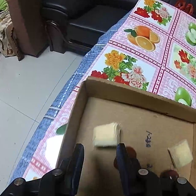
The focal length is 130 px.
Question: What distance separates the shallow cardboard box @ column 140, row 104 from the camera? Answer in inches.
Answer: About 7.0 in.

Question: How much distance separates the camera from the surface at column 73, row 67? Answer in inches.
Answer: About 47.1 in.

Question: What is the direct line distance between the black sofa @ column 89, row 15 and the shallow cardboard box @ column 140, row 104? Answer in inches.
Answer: About 41.1 in.

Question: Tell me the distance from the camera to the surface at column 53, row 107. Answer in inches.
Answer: About 7.4 in.

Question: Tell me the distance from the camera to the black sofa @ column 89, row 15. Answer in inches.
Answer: About 36.8 in.

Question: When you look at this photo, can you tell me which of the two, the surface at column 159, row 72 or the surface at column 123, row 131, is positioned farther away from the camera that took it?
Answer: The surface at column 159, row 72.

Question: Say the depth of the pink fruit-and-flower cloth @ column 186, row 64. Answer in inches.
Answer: About 9.5 in.

